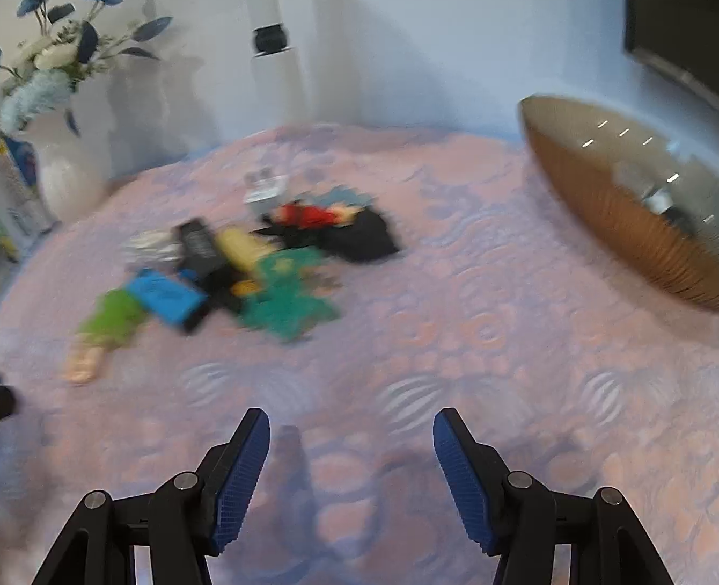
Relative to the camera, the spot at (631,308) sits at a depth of 6.1 inches.
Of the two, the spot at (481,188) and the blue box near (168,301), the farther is the spot at (481,188).
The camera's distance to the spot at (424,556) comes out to 3.6 inches.
